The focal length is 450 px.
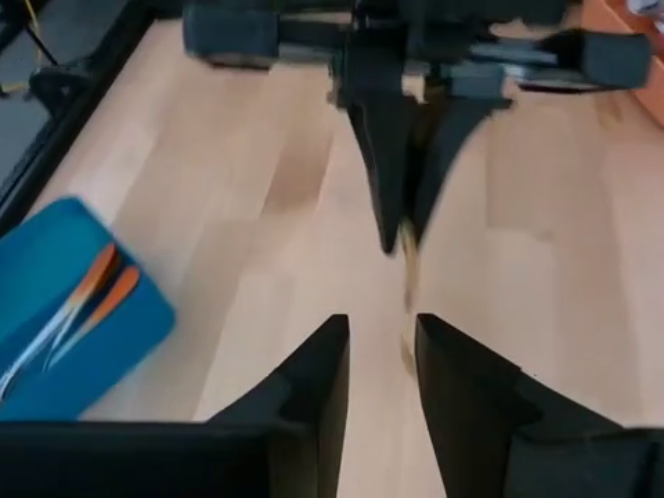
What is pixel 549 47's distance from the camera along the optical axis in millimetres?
184

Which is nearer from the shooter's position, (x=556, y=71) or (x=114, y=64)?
(x=556, y=71)

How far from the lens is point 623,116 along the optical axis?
0.385 m

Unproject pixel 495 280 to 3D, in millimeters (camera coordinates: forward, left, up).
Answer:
(323, -119, -23)

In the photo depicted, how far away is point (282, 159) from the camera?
0.423 m

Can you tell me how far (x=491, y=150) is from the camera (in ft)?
1.275

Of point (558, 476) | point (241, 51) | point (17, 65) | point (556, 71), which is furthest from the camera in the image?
point (17, 65)

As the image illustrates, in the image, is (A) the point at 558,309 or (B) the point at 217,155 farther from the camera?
(B) the point at 217,155

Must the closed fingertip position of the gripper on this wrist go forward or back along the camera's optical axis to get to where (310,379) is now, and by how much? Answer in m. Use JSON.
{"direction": "back", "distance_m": 0.039}

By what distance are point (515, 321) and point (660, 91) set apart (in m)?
0.228

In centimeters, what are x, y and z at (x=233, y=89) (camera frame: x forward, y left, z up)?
(49.4, 10.8, 17.5)

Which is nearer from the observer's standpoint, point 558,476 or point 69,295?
point 558,476

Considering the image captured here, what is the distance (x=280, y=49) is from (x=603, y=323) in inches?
10.59

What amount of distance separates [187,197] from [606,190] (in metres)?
0.358

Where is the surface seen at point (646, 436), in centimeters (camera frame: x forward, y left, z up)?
(3.6, -2.6, -1.5)

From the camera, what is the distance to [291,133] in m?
0.440

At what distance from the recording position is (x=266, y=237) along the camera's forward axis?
1.240ft

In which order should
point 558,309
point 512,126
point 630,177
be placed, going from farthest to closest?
1. point 512,126
2. point 630,177
3. point 558,309

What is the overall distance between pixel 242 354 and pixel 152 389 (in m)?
0.069

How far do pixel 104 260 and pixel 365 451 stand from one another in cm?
25.7

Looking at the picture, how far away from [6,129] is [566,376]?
2.490 metres

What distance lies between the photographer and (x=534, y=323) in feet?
0.989

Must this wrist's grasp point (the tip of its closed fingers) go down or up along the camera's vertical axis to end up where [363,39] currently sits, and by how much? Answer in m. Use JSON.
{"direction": "up", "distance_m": 0.100}

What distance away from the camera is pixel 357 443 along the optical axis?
279 mm

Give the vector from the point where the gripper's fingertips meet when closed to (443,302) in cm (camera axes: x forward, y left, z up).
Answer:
(21.1, -6.8, -1.8)

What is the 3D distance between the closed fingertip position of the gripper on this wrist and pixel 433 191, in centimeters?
10.3

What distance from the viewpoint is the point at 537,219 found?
1.131 ft
